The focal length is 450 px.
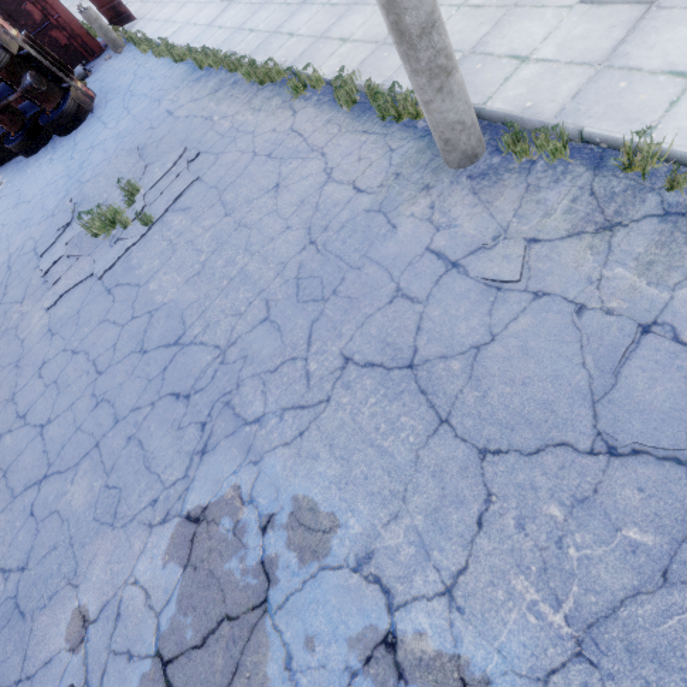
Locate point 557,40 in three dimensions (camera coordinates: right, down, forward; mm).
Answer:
(2634, -3730, 5038)

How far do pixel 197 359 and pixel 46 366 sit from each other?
3.20m

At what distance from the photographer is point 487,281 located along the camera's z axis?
4.03m

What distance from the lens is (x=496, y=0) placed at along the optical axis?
241 inches

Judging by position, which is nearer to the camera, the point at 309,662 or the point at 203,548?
the point at 309,662

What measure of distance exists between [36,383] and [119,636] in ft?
14.1

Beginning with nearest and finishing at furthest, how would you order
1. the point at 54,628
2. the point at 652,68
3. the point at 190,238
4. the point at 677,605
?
the point at 677,605, the point at 652,68, the point at 54,628, the point at 190,238

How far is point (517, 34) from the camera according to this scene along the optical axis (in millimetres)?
5503

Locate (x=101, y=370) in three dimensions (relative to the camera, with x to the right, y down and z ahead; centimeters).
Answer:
(-322, 32, 647)

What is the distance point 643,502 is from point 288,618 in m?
2.62

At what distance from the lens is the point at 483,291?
401 centimetres

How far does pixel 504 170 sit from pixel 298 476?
12.0 feet

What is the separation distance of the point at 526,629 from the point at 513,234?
3.09 metres

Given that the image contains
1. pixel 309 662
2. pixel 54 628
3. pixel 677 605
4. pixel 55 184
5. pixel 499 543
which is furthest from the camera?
pixel 55 184

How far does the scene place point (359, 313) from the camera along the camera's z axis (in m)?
4.64

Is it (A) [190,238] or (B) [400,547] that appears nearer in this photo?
(B) [400,547]

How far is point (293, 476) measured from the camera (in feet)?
13.6

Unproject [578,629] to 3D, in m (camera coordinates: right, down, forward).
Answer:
(1.37, 1.64, 2.68)

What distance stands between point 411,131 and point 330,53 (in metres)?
3.59

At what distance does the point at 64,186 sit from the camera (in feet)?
36.7

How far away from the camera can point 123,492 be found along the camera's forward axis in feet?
16.8

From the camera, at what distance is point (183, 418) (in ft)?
17.1

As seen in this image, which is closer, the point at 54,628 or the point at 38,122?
the point at 54,628
